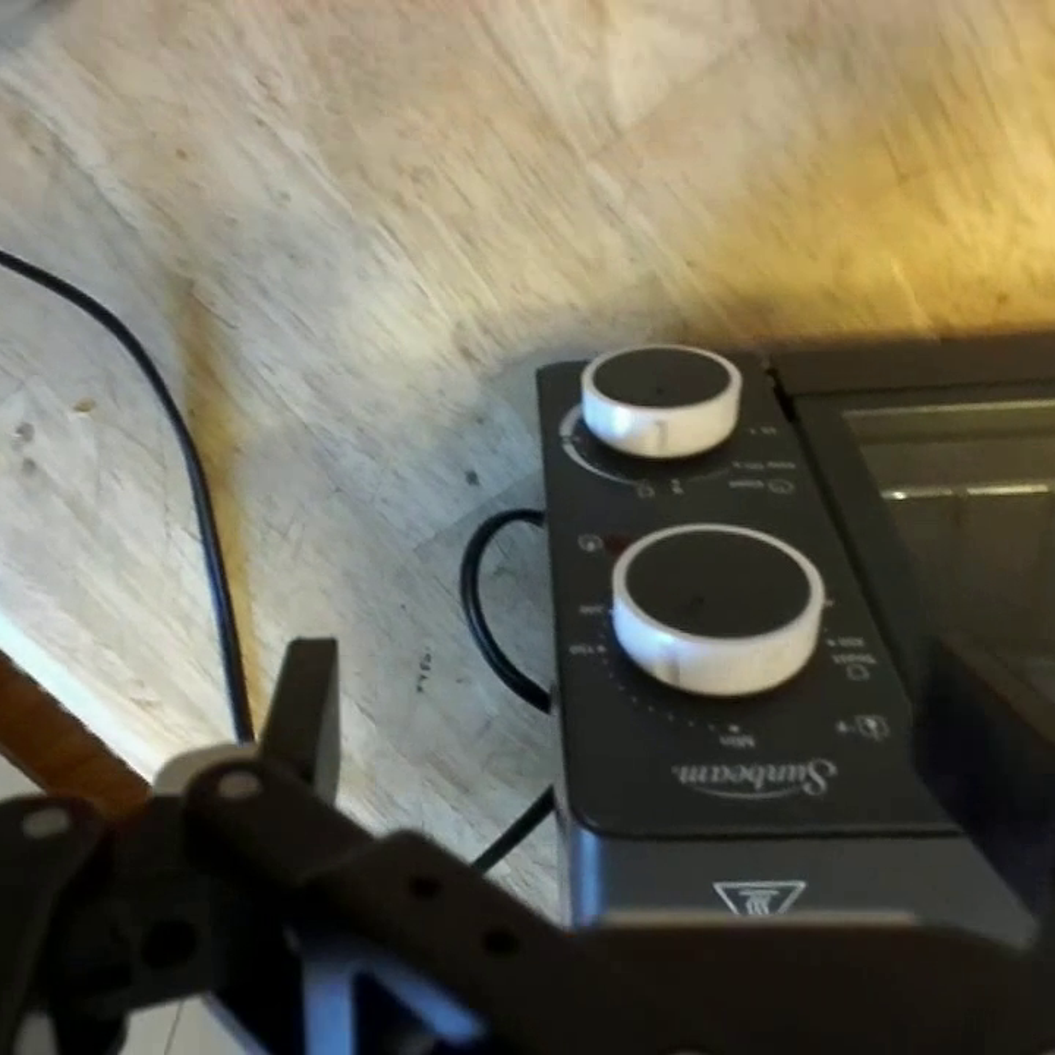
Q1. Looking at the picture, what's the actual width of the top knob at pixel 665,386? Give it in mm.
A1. Around 41 millimetres across.

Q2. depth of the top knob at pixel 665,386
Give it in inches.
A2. I'd estimate 11 inches.

